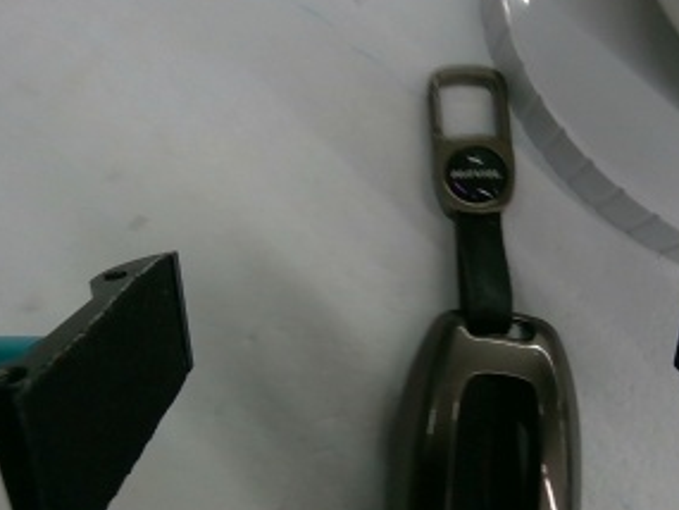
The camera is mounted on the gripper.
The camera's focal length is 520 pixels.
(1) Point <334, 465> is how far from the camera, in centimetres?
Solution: 12.4 centimetres
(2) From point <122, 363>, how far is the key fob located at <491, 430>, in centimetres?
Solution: 7.8 centimetres
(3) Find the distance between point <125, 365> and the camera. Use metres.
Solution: 0.076 metres
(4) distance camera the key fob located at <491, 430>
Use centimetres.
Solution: 11.3 centimetres
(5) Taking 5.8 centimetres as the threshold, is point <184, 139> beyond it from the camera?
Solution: yes
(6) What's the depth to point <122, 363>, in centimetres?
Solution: 7.5 centimetres
